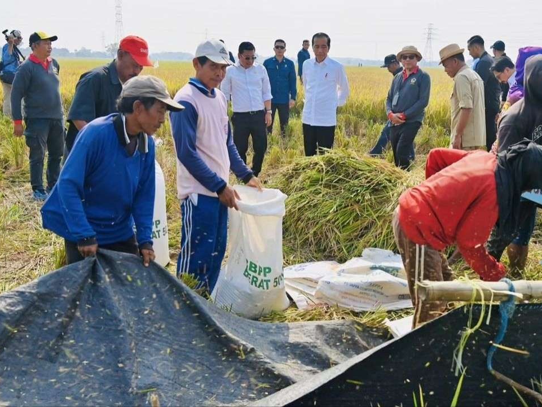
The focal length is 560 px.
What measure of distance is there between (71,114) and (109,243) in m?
1.65

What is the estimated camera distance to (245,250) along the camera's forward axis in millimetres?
3098

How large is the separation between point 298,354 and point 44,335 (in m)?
1.05

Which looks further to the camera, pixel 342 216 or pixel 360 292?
pixel 342 216

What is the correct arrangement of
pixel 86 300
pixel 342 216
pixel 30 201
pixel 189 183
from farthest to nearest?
1. pixel 30 201
2. pixel 342 216
3. pixel 189 183
4. pixel 86 300

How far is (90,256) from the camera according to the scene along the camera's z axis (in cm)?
231

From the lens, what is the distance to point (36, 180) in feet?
18.3

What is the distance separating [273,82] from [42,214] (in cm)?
570

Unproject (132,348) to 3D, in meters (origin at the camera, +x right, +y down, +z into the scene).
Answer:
(-0.52, 0.54, 2.11)

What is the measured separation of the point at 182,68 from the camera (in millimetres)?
41341

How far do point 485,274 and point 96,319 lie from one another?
5.42ft

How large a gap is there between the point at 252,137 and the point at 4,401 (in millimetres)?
4614

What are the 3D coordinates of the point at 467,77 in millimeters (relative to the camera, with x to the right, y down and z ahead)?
(1717, -1102, 4819)

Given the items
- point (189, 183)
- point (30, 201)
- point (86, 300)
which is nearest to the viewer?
point (86, 300)

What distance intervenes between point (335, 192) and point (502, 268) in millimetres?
2147

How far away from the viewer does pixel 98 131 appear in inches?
94.5

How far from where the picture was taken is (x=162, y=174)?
3.85 metres

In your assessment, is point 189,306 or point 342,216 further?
point 342,216

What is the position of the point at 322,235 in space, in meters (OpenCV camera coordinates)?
(0.40, 0.24, 4.30)

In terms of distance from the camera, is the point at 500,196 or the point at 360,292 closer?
the point at 500,196

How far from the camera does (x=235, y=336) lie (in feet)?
7.62

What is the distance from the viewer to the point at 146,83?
2.44 meters

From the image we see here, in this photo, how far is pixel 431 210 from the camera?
7.77 feet
